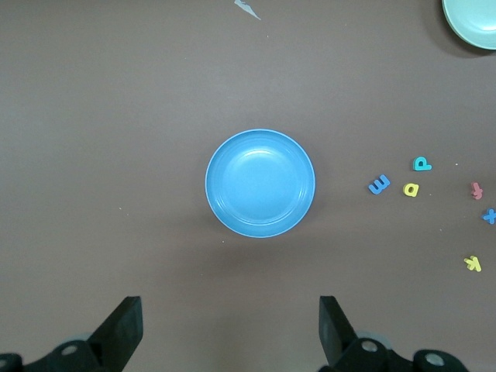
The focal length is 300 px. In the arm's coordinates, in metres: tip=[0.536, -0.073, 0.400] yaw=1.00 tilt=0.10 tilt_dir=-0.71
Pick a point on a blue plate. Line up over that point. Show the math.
Blue plate: at (260, 176)
Where the gripper would land: (247, 183)
Gap right in the picture ≈ 0.023 m
Gap up in the picture ≈ 0.014 m
Picture right, in the arm's axes = (cos(yaw), sin(yaw)) = (cos(1.00), sin(1.00)) = (0.540, 0.841)
Picture up, in the arm's axes = (-sin(yaw), cos(yaw)) = (-0.841, 0.540)
Move = gap right × picture right + gap up × picture up = 0.023 × (0.540, 0.841) + 0.014 × (-0.841, 0.540) = (0.001, 0.027) m
Goal = tip + move = (0.536, -0.073) + (0.001, 0.027) = (0.537, -0.046) m
Distance to move = √(0.001² + 0.027²) = 0.027 m
Lined up before moving (within 0.02 m)? 0.027 ≥ 0.02, so no
